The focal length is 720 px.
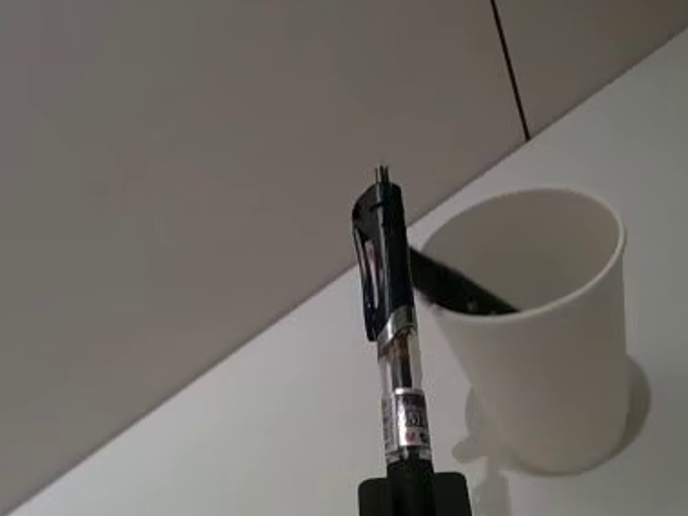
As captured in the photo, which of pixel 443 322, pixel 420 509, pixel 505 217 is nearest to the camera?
pixel 420 509

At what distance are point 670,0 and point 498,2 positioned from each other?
199mm

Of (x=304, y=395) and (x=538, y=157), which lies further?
(x=538, y=157)

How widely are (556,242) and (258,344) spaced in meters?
0.203

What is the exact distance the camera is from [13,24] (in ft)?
1.204

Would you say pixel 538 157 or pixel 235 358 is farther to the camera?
pixel 538 157

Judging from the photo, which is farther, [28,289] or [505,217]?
[28,289]

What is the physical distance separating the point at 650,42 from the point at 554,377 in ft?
1.484

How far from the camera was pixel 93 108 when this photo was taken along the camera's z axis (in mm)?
402

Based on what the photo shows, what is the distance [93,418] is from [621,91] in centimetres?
43.8

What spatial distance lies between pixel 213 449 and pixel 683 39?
1.544 feet

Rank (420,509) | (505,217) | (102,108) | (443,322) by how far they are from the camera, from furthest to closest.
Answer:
(102,108), (505,217), (443,322), (420,509)

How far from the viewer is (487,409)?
310mm

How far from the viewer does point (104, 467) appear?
0.395 m

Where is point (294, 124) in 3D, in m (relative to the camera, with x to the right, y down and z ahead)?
(-0.031, -0.087, 0.468)

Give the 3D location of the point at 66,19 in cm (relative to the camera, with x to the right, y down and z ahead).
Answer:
(-14.4, -12.4, 37.7)

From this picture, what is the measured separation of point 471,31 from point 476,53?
0.017 meters

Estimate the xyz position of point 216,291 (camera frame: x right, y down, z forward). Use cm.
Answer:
(-8.5, 2.2, 48.5)

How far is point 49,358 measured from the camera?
0.445 meters

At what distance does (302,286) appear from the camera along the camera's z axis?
0.515 metres

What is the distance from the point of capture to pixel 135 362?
0.473 meters

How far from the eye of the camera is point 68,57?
38.5 centimetres

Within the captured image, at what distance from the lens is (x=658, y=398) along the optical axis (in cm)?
31.6
